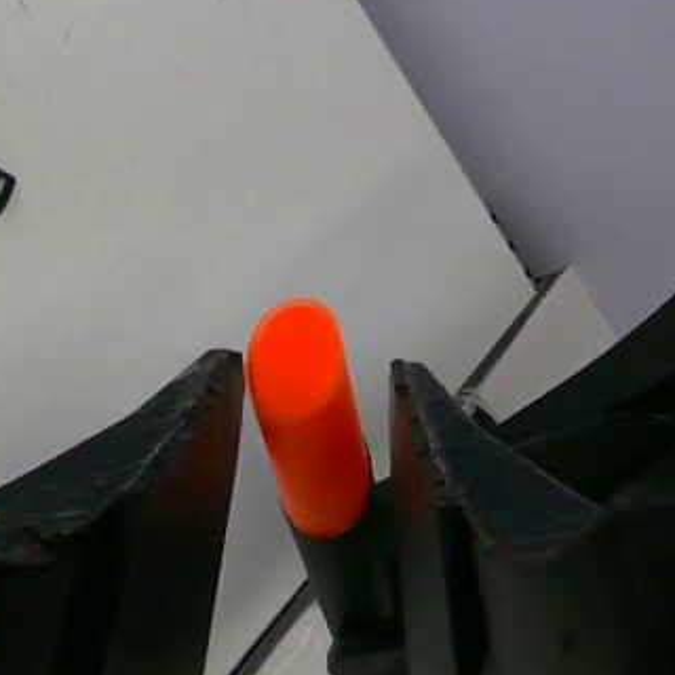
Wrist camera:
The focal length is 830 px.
Compute the real length of the orange-capped marker at x=298, y=378. Measure in cm. Round it. Tell me briefly.
Answer:
Best guess, 4 centimetres.
I'd like the distance from the camera to the orange-capped marker at x=298, y=378. Measure in cm. Round it. Tell me briefly.
Answer:
13 centimetres, roughly.
